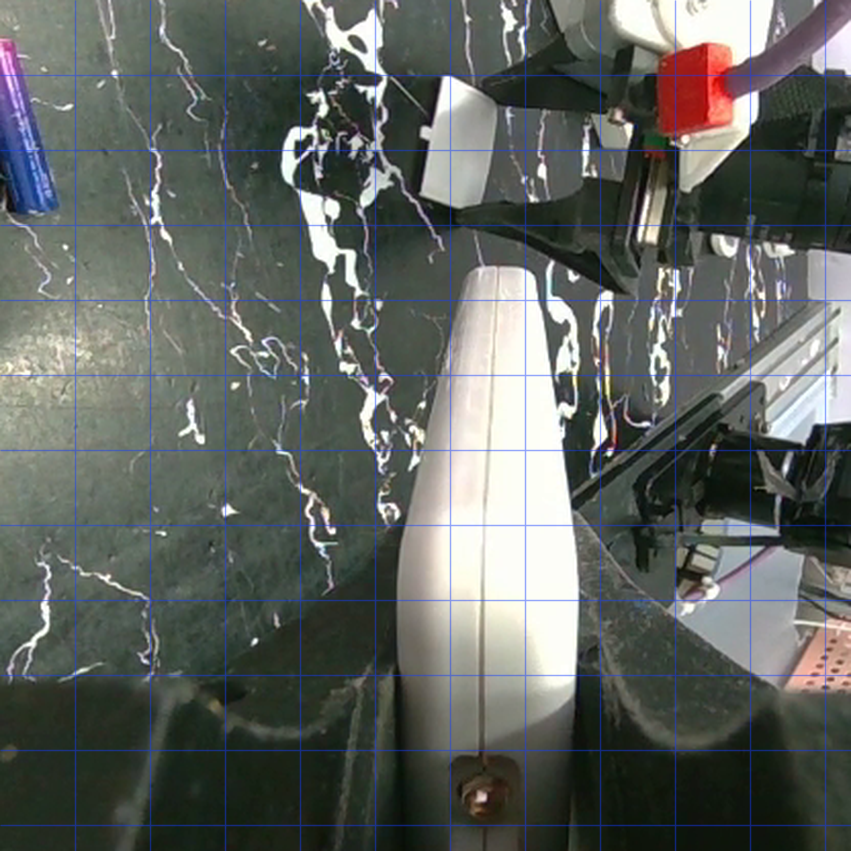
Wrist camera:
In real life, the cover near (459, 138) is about 0.050 metres long.
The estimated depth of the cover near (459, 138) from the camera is 0.361 metres.
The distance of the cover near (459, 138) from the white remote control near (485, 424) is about 0.279 metres.
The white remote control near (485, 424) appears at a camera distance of 0.107 metres.
